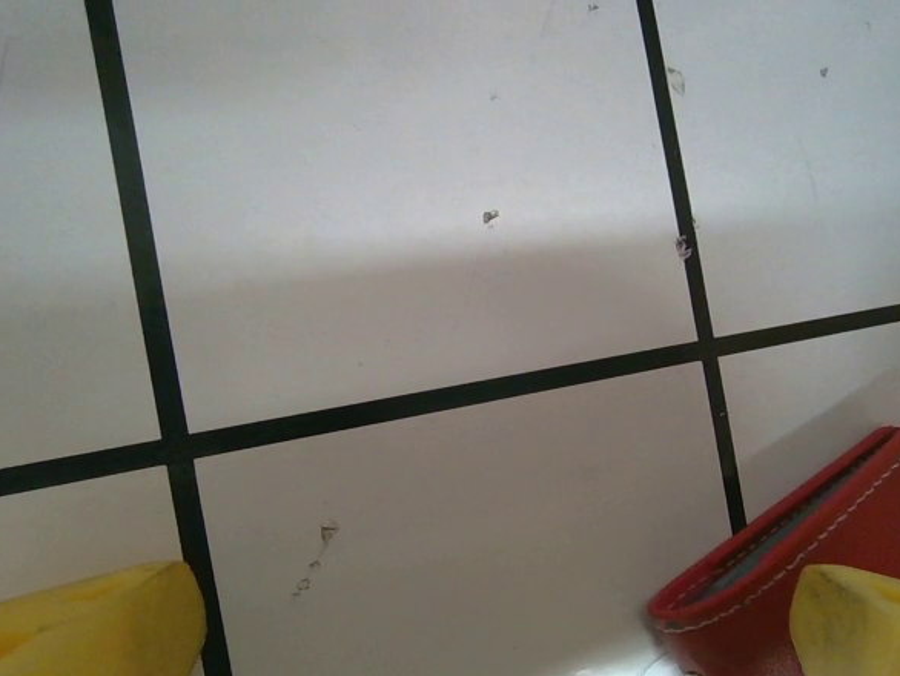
Q1. Is the red card holder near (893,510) sitting left or right of the fingertips?
A1. right

Q2. What's the approach-axis offset to the red card holder from the fingertips? [inches] Digits only.
A2. 1.0

